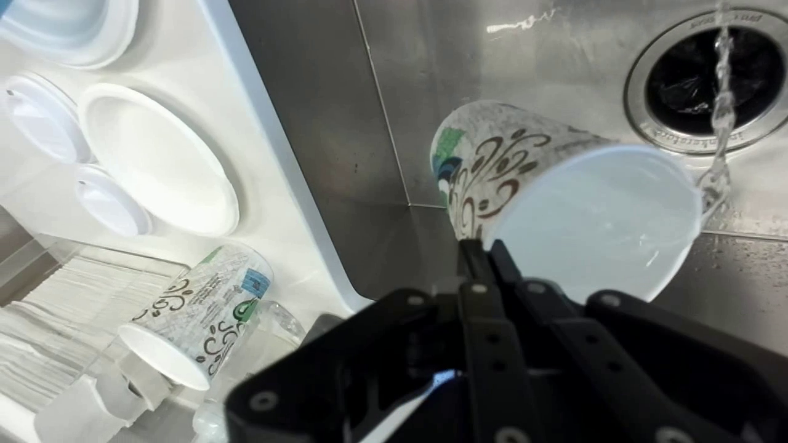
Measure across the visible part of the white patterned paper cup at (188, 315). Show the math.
Real size: about 12.4 cm
Endpoints: (156, 369), (232, 244)
Size in pixels = sqrt((232 - 156)^2 + (369 - 244)^2) = 146 px
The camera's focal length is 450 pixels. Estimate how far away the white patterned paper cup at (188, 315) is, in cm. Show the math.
Depth = focal length * real size / size in pixels = 450 * 12.4 / 146 = 38.2 cm
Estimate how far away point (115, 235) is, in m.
0.528
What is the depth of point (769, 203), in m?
0.378
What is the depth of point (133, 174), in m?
0.401
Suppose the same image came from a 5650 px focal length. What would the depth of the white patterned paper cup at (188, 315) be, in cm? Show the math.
Depth = focal length * real size / size in pixels = 5650 * 12.4 / 146 = 479.9 cm
